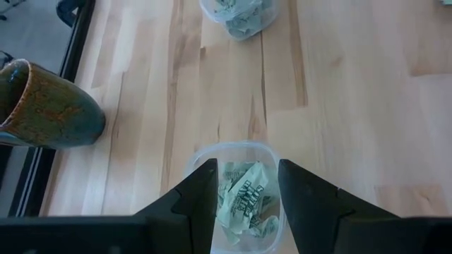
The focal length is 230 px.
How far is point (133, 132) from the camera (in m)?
0.314
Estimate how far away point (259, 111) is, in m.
0.246
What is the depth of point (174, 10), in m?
0.363
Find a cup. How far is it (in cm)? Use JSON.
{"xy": [52, 117], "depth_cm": 26.4}
